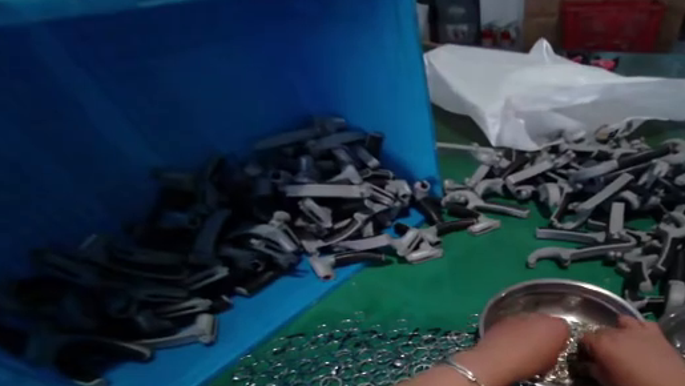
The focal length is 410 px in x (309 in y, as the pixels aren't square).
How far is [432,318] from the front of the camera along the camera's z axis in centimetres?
50.2

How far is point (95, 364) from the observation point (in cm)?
50.3

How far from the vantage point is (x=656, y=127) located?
98.1 centimetres

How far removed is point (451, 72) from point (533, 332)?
899 mm

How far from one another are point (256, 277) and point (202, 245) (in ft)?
0.282

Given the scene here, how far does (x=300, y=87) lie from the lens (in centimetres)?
72.3

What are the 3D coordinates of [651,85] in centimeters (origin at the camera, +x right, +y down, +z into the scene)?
(63.5, -31.6, 87.2)

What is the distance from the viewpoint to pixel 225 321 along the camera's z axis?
1.829 ft

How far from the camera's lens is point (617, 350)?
28.2 centimetres

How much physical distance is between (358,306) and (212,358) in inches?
7.34

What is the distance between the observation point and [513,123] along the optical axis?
0.844 m

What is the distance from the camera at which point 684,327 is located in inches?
13.67

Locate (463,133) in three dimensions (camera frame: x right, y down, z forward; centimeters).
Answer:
(33.8, -22.3, 126.6)

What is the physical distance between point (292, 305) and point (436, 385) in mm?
341

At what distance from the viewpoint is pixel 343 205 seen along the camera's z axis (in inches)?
26.61

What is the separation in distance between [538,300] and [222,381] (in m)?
0.376

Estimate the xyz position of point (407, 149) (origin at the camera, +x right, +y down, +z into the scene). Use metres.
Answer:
(0.104, -0.090, 0.728)
